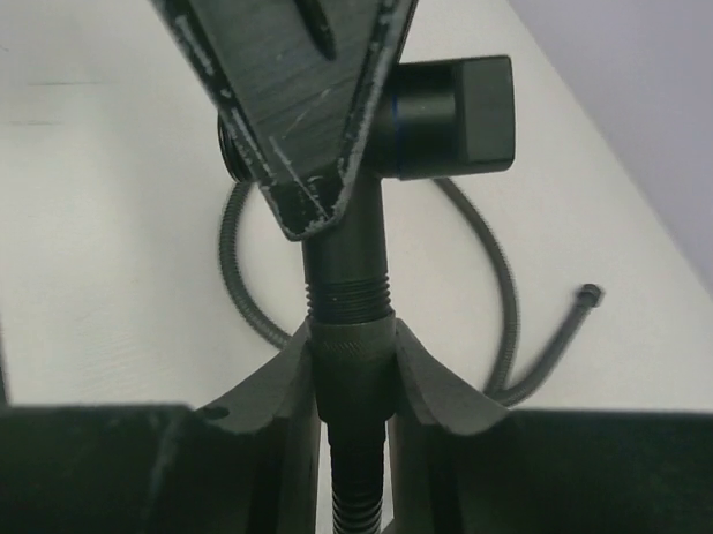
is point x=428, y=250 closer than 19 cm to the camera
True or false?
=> False.
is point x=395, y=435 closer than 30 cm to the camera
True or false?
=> True.
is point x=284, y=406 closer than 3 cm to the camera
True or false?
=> False.
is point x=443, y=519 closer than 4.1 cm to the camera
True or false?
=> False.
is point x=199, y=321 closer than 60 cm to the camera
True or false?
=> True.
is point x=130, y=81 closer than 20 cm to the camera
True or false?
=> False.
